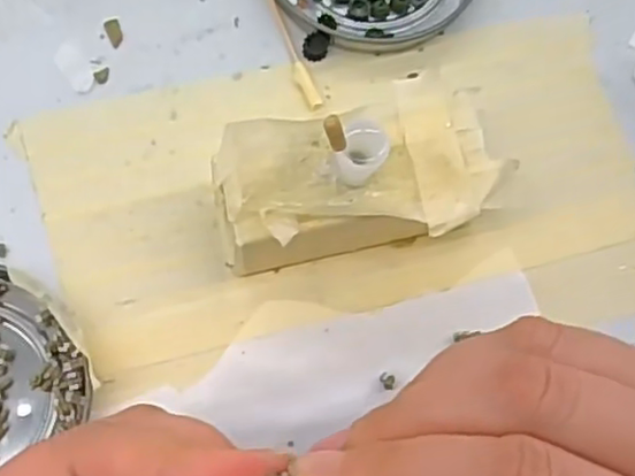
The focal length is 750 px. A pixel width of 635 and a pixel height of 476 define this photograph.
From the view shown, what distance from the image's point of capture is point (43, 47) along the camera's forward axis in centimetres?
26.0

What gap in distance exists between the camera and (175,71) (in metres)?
0.261

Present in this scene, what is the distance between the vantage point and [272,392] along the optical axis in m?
0.231

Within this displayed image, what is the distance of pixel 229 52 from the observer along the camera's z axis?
10.42 inches

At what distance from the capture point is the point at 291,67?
0.263 metres

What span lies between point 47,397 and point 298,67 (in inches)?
5.37

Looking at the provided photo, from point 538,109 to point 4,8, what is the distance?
19.1cm

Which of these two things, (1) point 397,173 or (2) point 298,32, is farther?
(2) point 298,32

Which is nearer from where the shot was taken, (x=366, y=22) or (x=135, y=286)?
(x=135, y=286)

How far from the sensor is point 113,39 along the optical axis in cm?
26.4

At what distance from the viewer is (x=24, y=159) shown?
0.815 ft

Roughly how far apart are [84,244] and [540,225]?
0.149 meters

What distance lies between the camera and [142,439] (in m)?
0.153

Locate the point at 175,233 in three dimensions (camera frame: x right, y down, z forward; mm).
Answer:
(-46, -1, 243)

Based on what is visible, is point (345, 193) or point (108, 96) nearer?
point (345, 193)

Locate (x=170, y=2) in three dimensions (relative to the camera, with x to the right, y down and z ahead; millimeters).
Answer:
(-53, -84, 270)

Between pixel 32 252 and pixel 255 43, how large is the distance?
105mm

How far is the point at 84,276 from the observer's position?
0.236 meters

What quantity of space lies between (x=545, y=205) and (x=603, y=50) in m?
0.065

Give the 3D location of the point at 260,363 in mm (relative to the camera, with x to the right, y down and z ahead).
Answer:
(-18, 39, 232)
